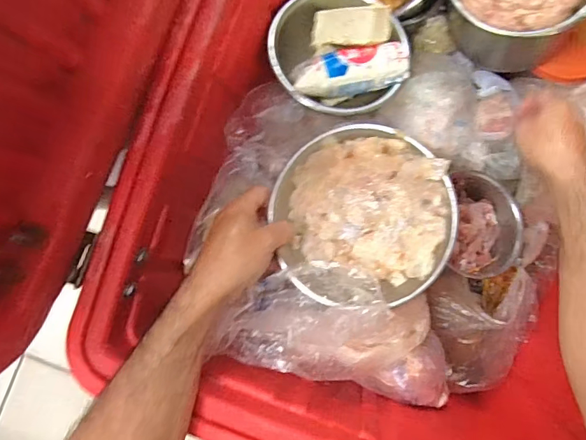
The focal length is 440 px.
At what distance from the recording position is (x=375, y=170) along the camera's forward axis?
43.4cm

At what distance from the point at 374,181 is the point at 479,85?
239 millimetres

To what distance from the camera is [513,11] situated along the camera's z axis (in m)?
0.437

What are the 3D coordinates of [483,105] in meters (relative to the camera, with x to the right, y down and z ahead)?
(0.238, -0.143, 0.522)

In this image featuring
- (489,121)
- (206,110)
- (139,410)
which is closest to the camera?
(139,410)

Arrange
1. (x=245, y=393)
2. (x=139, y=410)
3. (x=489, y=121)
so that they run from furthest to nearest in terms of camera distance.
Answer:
(x=489, y=121) → (x=245, y=393) → (x=139, y=410)

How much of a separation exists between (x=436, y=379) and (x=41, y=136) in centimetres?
42.7

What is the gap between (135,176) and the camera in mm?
394

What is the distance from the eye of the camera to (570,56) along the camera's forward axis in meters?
0.516

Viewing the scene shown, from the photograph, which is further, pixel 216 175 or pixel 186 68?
pixel 216 175

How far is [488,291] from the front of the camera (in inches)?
23.12

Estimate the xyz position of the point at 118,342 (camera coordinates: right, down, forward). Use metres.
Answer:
(-0.153, 0.108, 0.413)

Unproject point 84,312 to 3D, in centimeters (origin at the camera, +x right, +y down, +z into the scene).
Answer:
(-17.4, 7.7, 39.6)

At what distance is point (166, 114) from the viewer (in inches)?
15.45

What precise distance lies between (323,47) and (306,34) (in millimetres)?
30

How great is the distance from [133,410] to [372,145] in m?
0.296

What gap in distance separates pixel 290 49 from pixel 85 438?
40.7cm

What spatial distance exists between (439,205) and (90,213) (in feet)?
1.019

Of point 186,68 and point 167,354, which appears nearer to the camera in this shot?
point 167,354

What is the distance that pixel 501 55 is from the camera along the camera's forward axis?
0.519m

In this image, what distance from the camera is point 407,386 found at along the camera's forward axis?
0.450 meters

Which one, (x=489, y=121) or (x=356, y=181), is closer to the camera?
(x=356, y=181)

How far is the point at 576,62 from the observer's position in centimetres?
51.4
